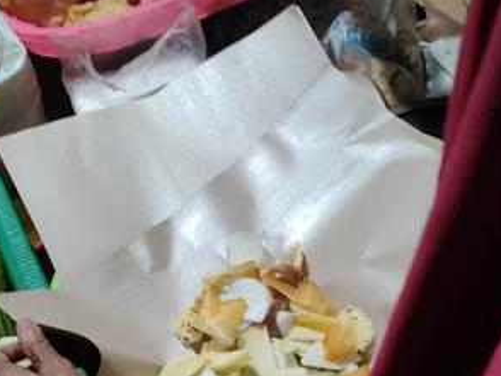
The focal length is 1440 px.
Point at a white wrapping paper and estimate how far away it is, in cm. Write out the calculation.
Position in the image: (207, 193)
Edges: (94, 339), (367, 80)
Size in pixels = √((367 - 94)² + (339 - 80)²) = 376 px
True size ≈ 32.3 cm
Distance = focal length · true size / size in pixels = 1440 · 32.3 / 376 = 123.7 cm
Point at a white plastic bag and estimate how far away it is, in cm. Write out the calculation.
Position in the image: (133, 65)
Edges: (69, 92), (203, 36)
Size in pixels = √((203 - 69)² + (92 - 36)²) = 145 px
True size ≈ 13.3 cm
Distance = focal length · true size / size in pixels = 1440 · 13.3 / 145 = 132.1 cm
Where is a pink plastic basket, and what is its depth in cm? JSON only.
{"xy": [161, 5], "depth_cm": 129.3}
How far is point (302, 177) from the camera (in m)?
1.255
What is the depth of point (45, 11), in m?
1.307
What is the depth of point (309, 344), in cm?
116.2
